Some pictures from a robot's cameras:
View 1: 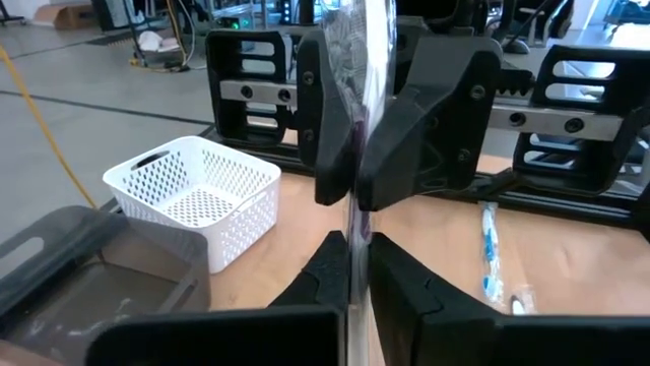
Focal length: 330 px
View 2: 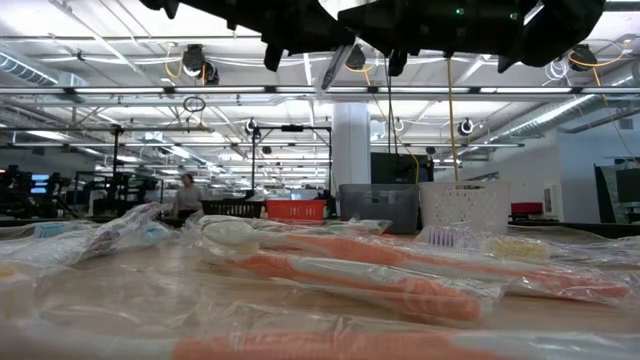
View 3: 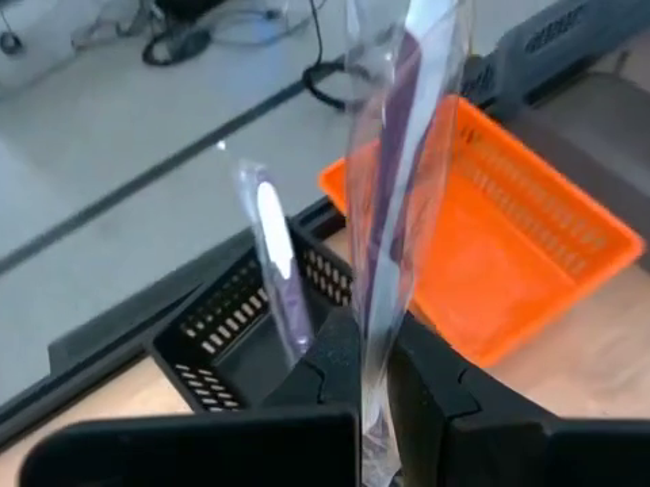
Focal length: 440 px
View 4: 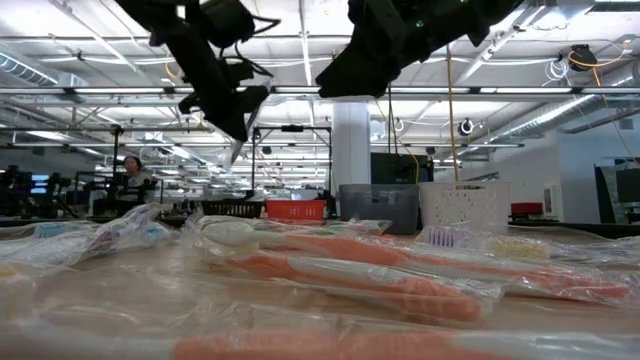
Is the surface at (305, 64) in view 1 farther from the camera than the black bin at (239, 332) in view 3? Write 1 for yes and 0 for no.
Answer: 0
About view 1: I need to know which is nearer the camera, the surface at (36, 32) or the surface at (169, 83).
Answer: The surface at (169, 83).
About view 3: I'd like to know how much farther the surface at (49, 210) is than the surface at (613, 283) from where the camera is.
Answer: 52.9 inches.
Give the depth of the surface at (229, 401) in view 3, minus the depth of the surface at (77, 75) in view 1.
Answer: -129.4 inches.
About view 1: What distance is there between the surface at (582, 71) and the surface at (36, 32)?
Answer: 268.6 inches.
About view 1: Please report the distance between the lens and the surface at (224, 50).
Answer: 6.5 inches.
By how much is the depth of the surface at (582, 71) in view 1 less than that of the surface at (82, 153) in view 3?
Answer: 63.2 inches.
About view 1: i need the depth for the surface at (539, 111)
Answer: 5.1 inches.
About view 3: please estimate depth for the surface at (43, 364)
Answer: 50.2 inches.
